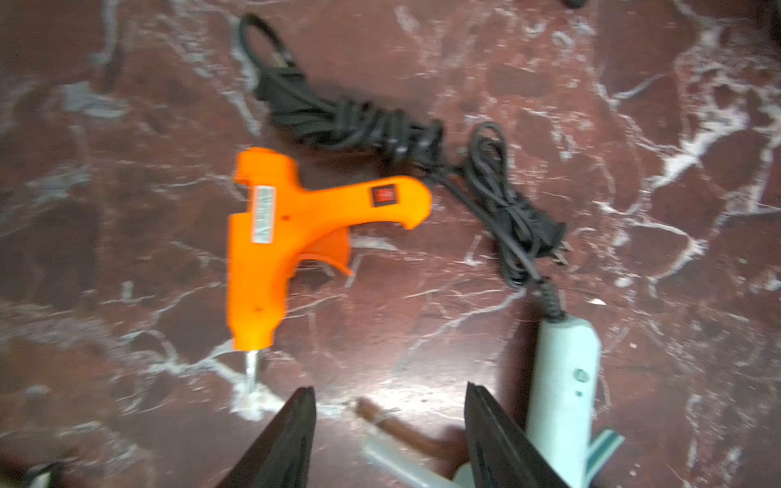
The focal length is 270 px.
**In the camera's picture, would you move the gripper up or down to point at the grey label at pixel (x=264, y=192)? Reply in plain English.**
Head up to aim at the grey label.

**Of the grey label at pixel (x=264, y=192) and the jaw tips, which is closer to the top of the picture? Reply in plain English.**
The grey label at pixel (x=264, y=192) is closer to the top edge than the jaw tips.

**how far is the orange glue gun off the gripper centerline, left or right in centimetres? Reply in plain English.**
About 5.3 cm left, I think.

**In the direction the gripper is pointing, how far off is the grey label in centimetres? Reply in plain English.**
Approximately 8.0 cm.

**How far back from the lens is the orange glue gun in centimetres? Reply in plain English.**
Maybe 14.6 cm.

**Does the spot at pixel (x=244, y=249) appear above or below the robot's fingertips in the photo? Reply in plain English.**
The spot at pixel (x=244, y=249) appears above the robot's fingertips in the photo.

